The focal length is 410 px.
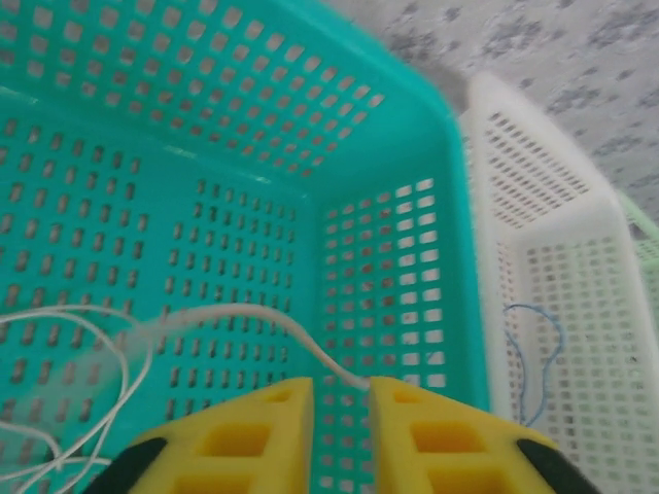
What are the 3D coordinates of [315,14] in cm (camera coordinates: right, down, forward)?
(-0.8, -10.4, 17.9)

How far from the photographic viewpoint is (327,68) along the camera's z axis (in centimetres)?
19.9

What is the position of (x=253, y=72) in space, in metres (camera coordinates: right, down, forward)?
(-0.039, -0.086, 0.197)

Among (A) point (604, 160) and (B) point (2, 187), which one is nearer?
(B) point (2, 187)

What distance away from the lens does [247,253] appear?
241 mm

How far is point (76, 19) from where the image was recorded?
165 mm

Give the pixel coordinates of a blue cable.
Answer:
(561,337)

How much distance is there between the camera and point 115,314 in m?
0.19

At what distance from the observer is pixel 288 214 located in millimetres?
267

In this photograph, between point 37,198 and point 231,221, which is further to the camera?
point 231,221

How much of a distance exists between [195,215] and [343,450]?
15.3 centimetres

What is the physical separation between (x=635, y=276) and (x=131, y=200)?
0.42m

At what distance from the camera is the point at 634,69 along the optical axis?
371mm

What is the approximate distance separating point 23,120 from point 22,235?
0.06 m

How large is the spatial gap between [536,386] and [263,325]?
29.8 cm

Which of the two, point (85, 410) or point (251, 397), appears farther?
point (85, 410)

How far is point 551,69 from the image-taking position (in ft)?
1.23

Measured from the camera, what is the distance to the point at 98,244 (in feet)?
0.64
